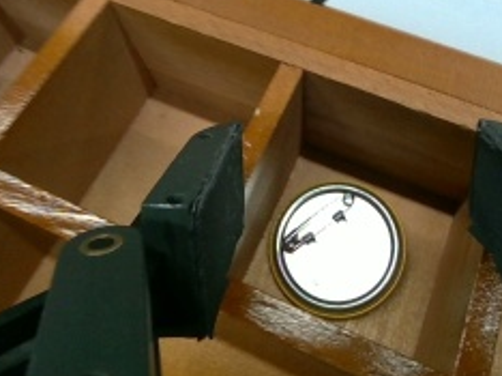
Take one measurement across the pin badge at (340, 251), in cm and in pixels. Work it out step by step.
Real size ≈ 4.1 cm
Edge pixels: (273, 251), (402, 251)
Size in the image = 402 - 273 = 129 px
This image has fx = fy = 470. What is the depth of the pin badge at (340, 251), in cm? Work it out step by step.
Distance = focal length * real size / size in the image = 470 * 4.1 / 129 = 14.9 cm
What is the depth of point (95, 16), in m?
0.135
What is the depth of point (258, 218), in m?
0.136
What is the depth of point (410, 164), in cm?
14.8
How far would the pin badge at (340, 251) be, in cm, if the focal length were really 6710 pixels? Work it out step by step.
Distance = focal length * real size / size in the image = 6710 * 4.1 / 129 = 213.3 cm
